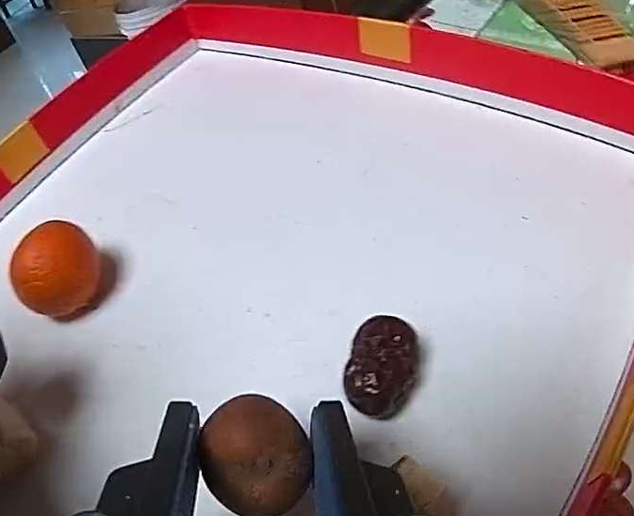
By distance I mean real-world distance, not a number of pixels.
The distance of the spot at column 280, row 12 from the spot at column 17, row 396 is about 20.3 centimeters.
When the spot at column 572, row 355 and the spot at column 602, row 230 are compared by camera distance, the farther is the spot at column 602, row 230.
Given the spot at column 280, row 12 and the spot at column 548, row 306, the farther one from the lens is the spot at column 280, row 12.
